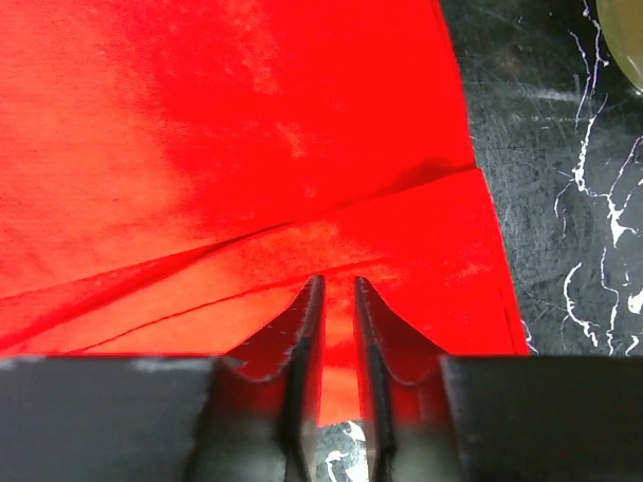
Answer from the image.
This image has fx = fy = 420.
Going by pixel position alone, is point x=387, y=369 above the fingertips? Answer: no
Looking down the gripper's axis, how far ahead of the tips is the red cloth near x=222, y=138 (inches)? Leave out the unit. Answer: 2.2
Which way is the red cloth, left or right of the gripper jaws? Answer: left
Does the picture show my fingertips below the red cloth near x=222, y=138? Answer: yes
